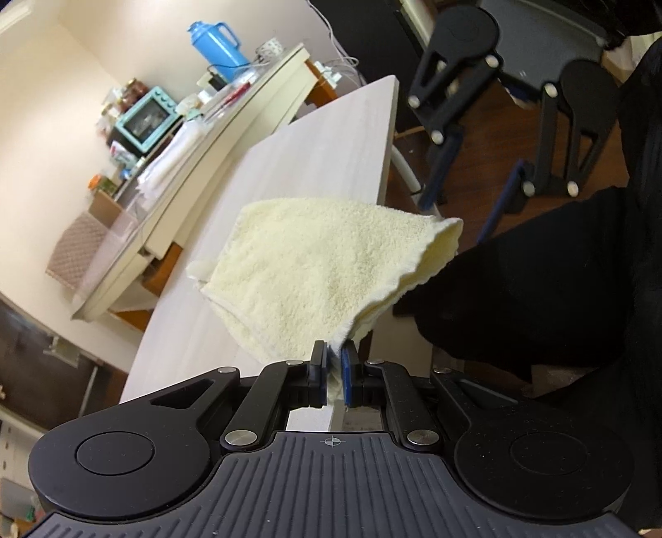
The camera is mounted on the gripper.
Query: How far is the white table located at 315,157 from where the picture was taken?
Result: 38.3 cm.
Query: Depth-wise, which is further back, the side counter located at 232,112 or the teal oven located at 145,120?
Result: The teal oven.
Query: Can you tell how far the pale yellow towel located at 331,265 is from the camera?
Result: 22.1 cm.
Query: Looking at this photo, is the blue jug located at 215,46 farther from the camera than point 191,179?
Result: Yes.
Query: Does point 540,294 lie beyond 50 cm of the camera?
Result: No.
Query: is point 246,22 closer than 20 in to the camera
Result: No.
